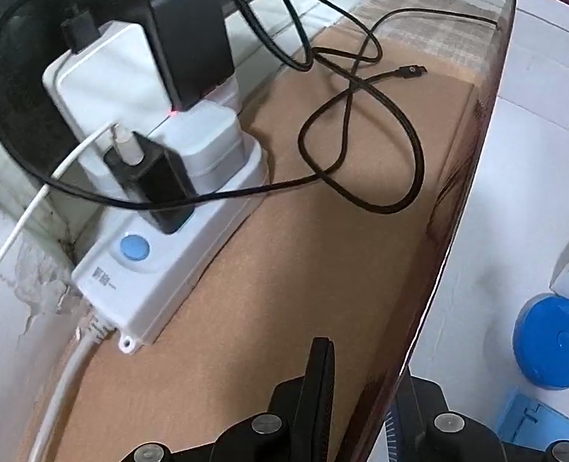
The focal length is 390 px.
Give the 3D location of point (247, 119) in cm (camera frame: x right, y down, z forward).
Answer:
(-2.7, -7.6, 26.0)

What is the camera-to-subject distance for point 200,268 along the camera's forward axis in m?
0.197

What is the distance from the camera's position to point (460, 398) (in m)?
0.156

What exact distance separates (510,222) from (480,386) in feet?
0.331

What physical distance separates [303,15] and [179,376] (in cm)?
31.3

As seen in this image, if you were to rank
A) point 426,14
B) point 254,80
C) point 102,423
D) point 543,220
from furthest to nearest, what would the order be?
point 426,14 > point 254,80 > point 543,220 > point 102,423

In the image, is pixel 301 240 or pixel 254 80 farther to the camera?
pixel 254 80

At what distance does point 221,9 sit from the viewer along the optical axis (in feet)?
0.536

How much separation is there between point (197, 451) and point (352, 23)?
13.83 inches

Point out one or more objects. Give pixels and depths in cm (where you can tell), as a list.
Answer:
- black cable (364, 133)
- counter (238, 336): 18.5 cm

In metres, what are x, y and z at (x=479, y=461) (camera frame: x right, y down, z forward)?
(0.036, 0.045, 0.059)

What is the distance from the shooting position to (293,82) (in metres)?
0.279

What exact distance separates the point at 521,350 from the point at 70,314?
0.236 meters

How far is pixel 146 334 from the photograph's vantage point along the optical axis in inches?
7.00

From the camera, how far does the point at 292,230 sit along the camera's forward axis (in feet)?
0.699

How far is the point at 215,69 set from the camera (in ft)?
0.604

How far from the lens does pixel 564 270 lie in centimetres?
16.6

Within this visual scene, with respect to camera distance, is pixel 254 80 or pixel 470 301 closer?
pixel 470 301
